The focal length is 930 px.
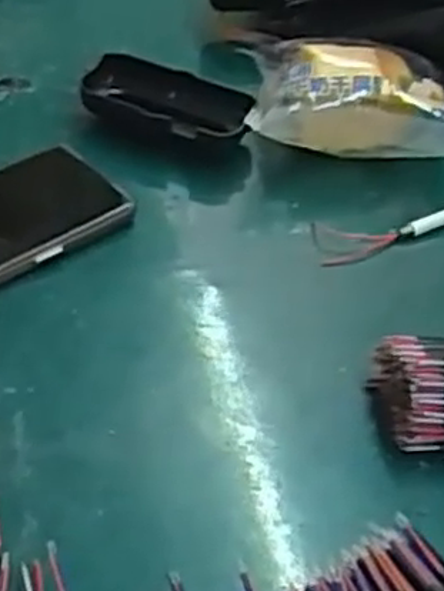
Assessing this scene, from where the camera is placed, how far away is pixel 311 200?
56.2cm

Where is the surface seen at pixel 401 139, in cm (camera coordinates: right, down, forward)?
(10.6, -9.2, 55.5)

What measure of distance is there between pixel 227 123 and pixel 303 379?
0.188 meters

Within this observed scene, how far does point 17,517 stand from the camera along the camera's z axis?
383mm

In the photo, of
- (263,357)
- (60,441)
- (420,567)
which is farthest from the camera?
(263,357)

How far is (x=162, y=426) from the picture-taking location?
424 mm

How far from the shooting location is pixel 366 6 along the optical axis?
600 mm

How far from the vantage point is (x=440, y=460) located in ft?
1.400

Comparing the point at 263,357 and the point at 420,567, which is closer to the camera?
the point at 420,567

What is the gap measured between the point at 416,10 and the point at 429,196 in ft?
0.472

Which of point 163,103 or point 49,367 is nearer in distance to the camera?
point 49,367

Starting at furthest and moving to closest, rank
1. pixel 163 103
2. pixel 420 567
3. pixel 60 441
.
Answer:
pixel 163 103 → pixel 60 441 → pixel 420 567

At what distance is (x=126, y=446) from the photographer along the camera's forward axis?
0.415 meters

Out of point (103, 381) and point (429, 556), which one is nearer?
point (429, 556)

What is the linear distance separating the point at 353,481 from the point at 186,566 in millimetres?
88

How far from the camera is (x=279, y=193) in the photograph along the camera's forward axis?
0.572 meters

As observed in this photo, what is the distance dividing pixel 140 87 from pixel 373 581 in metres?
0.354

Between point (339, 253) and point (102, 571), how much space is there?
0.780ft

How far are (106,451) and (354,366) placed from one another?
13.3 centimetres

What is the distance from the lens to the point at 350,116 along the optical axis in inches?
21.53

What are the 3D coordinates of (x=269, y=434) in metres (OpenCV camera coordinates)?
(0.022, 0.064, 0.426)

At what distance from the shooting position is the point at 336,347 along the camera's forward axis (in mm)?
470

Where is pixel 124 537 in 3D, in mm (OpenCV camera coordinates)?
(-40, 100, 380)
